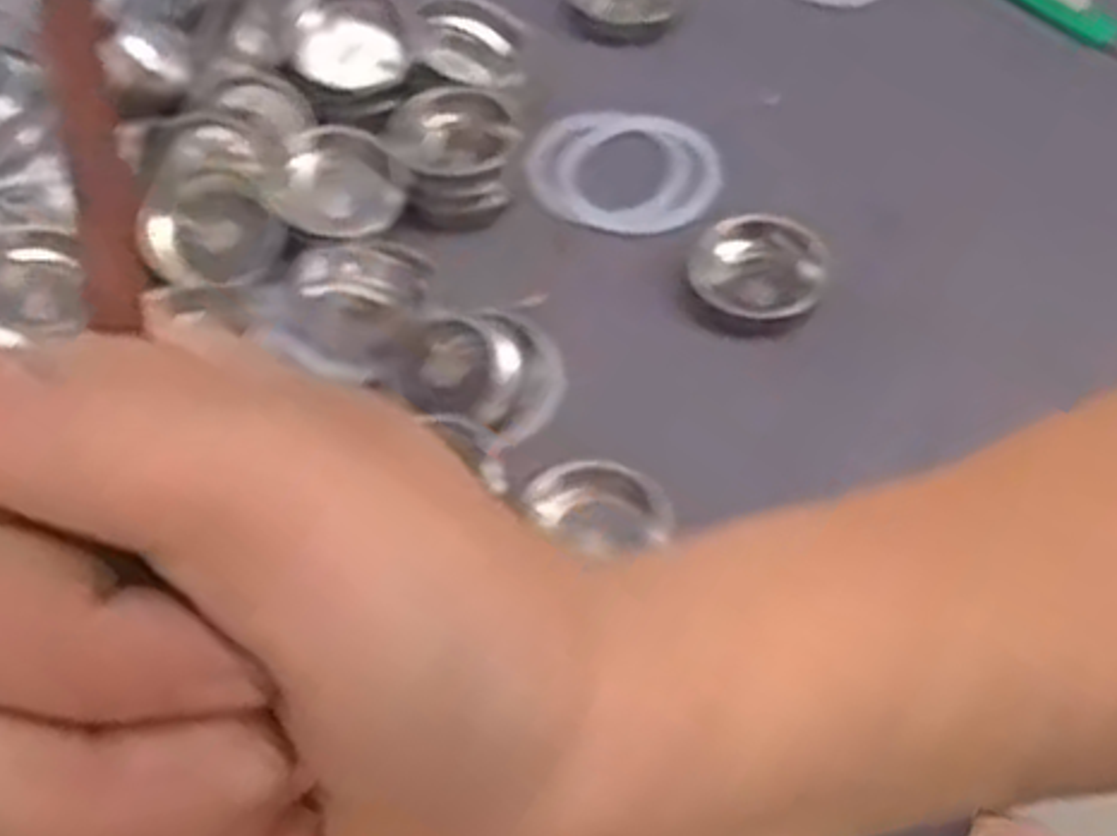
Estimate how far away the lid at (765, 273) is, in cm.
55.2
